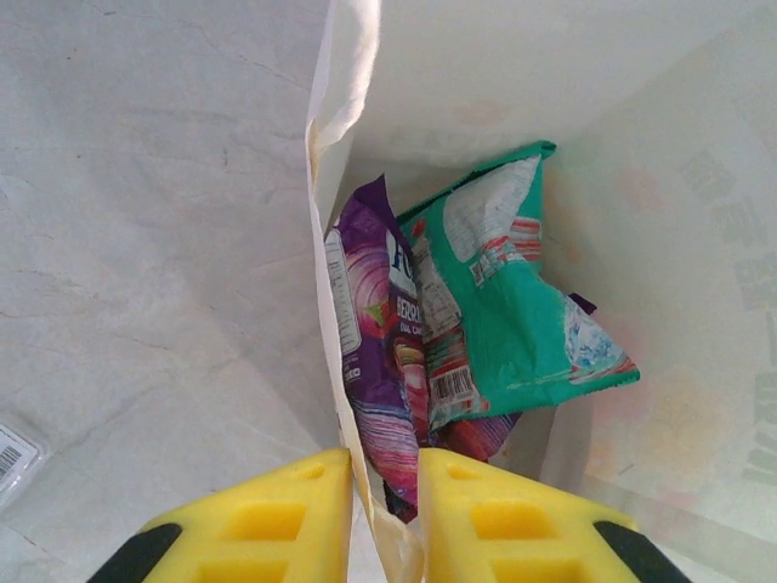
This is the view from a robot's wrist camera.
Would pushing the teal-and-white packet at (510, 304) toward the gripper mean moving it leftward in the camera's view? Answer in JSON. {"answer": "yes"}
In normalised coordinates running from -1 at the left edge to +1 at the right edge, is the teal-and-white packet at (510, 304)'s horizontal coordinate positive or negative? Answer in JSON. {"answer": "positive"}
